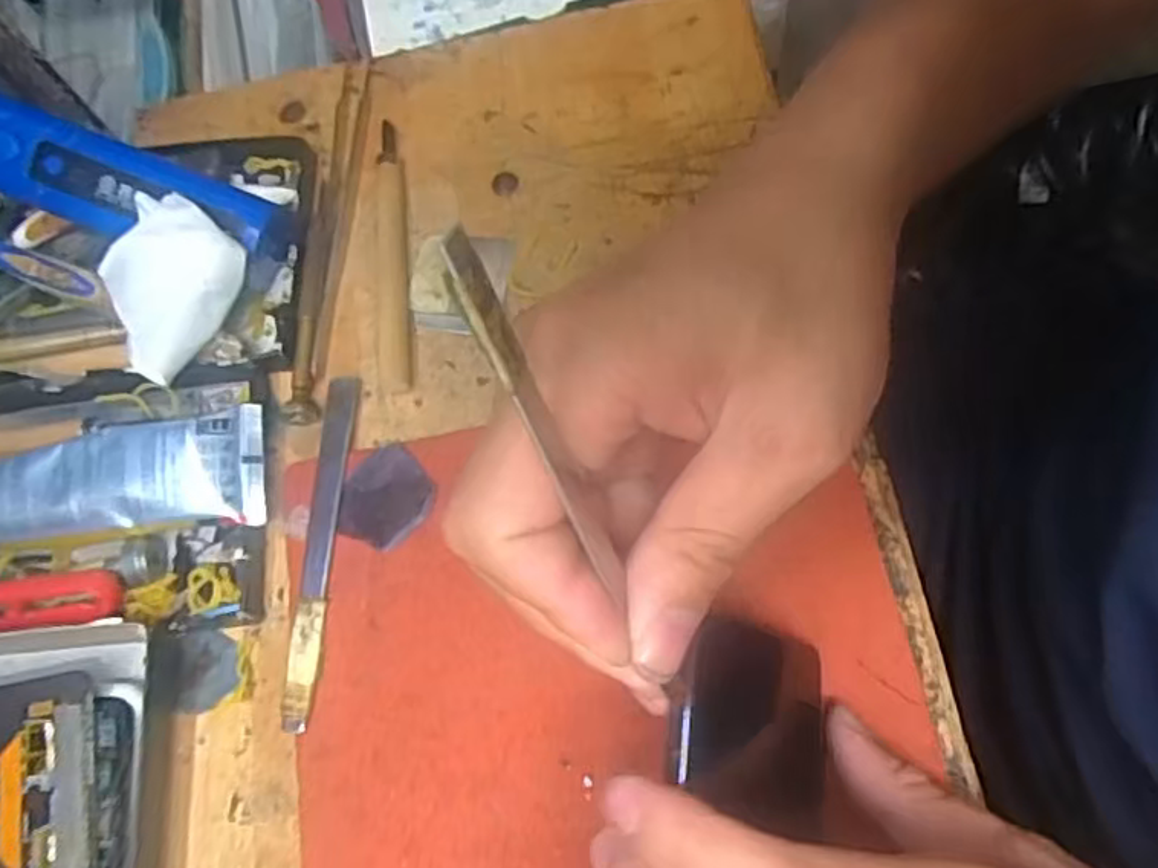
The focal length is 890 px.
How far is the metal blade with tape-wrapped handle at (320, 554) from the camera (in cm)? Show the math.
Edge pixels: (347, 375), (293, 733)
Real size parallel to the image plane: about 12.9 cm
Size in pixels = sqrt((347 - 293)^2 + (733 - 375)^2) = 362 px
Depth = focal length * real size / size in pixels = 890 * 12.9 / 362 = 31.7 cm
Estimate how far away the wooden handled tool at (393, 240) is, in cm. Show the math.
Edge pixels: (387, 119), (397, 393)
Real size parallel to the image plane: about 11.1 cm
Size in pixels = sqrt((397 - 387)^2 + (393 - 119)^2) = 274 px
Depth = focal length * real size / size in pixels = 890 * 11.1 / 274 = 36.1 cm
